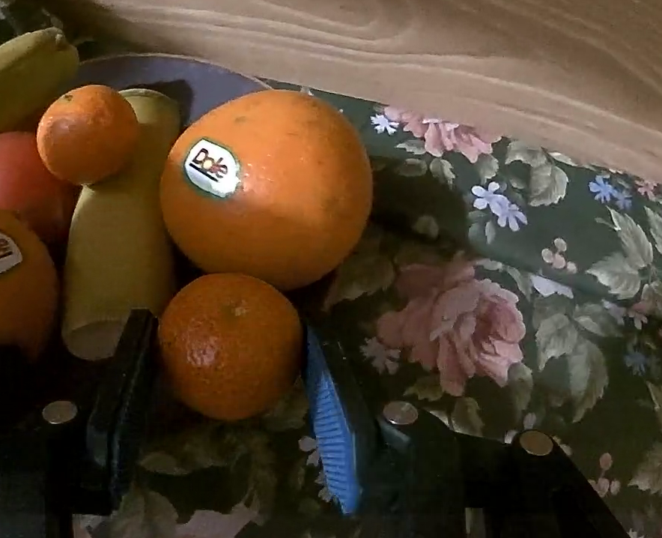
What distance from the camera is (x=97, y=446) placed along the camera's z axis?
68 mm

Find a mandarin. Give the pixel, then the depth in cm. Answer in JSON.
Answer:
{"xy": [230, 347], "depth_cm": 10.4}

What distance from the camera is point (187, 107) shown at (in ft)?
0.63

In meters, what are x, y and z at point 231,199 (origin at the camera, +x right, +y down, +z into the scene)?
(-0.025, -0.017, 0.114)

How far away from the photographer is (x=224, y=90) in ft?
0.64

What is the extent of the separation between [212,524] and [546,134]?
229 mm

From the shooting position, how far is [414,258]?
18.3cm

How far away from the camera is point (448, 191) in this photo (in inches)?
7.83

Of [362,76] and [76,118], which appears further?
[362,76]

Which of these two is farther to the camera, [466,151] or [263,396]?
[466,151]

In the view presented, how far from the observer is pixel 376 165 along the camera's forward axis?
8.00 inches

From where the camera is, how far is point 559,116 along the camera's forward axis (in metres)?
0.21

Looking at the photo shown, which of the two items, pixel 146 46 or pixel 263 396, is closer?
pixel 263 396

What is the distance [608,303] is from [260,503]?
0.16 m

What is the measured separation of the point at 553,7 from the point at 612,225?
0.10m

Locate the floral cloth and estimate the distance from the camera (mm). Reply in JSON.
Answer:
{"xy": [499, 318], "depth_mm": 172}

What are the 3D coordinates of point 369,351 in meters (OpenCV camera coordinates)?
(0.014, 0.028, 0.158)

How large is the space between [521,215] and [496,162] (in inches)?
1.26

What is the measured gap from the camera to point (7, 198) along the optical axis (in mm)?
119
